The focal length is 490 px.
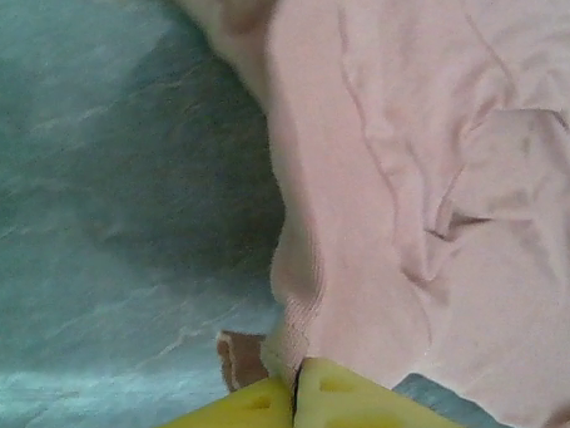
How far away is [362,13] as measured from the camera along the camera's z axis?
0.264 meters

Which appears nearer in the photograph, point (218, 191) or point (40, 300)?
point (40, 300)

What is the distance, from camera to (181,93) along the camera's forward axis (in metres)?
0.228

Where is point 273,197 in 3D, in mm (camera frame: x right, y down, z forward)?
(-6, -9, 265)

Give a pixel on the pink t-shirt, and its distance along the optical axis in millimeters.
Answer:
(457, 156), 325 millimeters

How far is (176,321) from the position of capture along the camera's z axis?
251 mm

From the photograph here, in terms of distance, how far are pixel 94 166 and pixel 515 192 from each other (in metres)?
0.297

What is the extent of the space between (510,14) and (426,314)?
0.677 feet

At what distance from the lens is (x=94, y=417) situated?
0.240 metres

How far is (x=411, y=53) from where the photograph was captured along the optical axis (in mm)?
289

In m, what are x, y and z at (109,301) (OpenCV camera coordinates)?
(-0.082, 0.041, 0.231)

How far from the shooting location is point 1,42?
7.42 inches

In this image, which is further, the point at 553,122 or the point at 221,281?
the point at 553,122

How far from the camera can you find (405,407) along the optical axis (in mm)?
70

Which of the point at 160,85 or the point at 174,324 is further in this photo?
the point at 174,324

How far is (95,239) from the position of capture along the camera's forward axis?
0.730 feet

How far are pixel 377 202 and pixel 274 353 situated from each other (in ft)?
0.675

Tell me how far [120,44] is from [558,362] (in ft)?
1.452
